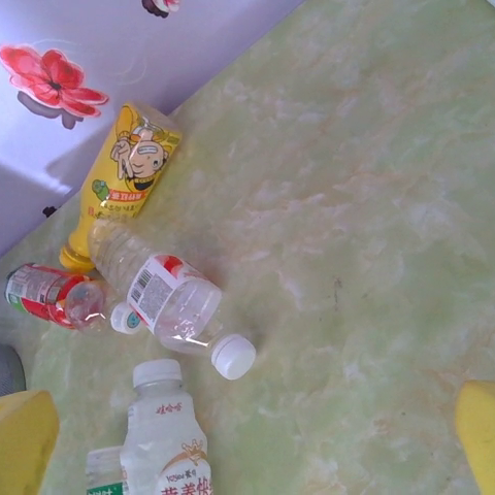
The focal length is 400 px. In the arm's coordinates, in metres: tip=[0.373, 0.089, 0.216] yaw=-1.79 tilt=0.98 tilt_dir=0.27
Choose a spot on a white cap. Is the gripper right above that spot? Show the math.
White cap: pixel (234, 353)
Where the gripper would land: (448, 404)
Offset right in the image ≈ -0.131 m
Offset up in the image ≈ 0.040 m
Image right, in the arm's axes = (cos(yaw), sin(yaw)) = (cos(-1.79), sin(-1.79)) = (-0.217, -0.976)
Image up, in the arm's axes = (-sin(yaw), cos(yaw)) = (0.976, -0.217)
Move = offset right * image right + offset up * image up = -0.131 * (-0.217, -0.976) + 0.040 * (0.976, -0.217) = (0.067, 0.119) m
Goal = tip + move = (0.373, 0.089) + (0.067, 0.119) = (0.440, 0.208) m
Distance to move = sqrt(0.067^2 + 0.119^2) = 0.137 m
Lined up (within 0.02 m)? 0.137 >= 0.02, so no
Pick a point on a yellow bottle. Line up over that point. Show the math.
Yellow bottle: pixel (142, 139)
Where the gripper would land: (448, 404)
Offset right in the image ≈ -0.219 m
Offset up in the image ≈ 0.253 m
Image right, in the arm's axes = (cos(yaw), sin(yaw)) = (cos(-1.79), sin(-1.79)) = (-0.217, -0.976)
Image up, in the arm's axes = (-sin(yaw), cos(yaw)) = (0.976, -0.217)
Move = offset right * image right + offset up * image up = -0.219 * (-0.217, -0.976) + 0.253 * (0.976, -0.217) = (0.294, 0.159) m
Goal = tip + move = (0.373, 0.089) + (0.294, 0.159) = (0.667, 0.248) m
Distance to move = sqrt(0.294^2 + 0.159^2) = 0.334 m
Lined up before moving (within 0.02 m)? 0.334 >= 0.02, so no
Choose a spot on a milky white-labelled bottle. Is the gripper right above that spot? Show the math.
Milky white-labelled bottle: pixel (174, 299)
Where the gripper would land: (448, 404)
Offset right in the image ≈ -0.174 m
Offset up in the image ≈ 0.084 m
Image right, in the arm's axes = (cos(yaw), sin(yaw)) = (cos(-1.79), sin(-1.79)) = (-0.217, -0.976)
Image up, in the arm's axes = (-sin(yaw), cos(yaw)) = (0.976, -0.217)
Move = offset right * image right + offset up * image up = -0.174 * (-0.217, -0.976) + 0.084 * (0.976, -0.217) = (0.120, 0.152) m
Goal = tip + move = (0.373, 0.089) + (0.120, 0.152) = (0.493, 0.241) m
Distance to move = sqrt(0.120^2 + 0.152^2) = 0.194 m
Lined up (within 0.02 m)? 0.194 >= 0.02, so no
